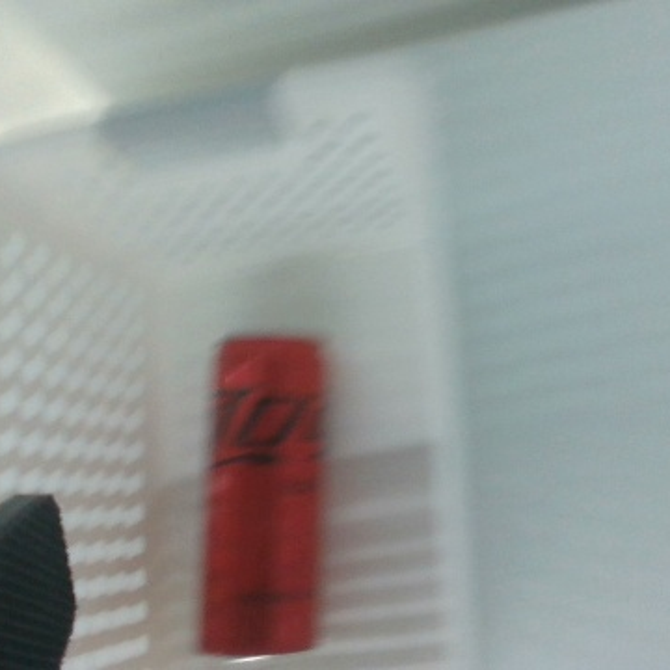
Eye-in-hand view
distance camera the white perforated dustbin at column 45, row 354
Use cm. Tell me briefly.
About 35.2 cm.
Can you tell how far the red can at column 263, row 488 is from the camera in cm? Tell me briefly.
The depth is 36.3 cm.
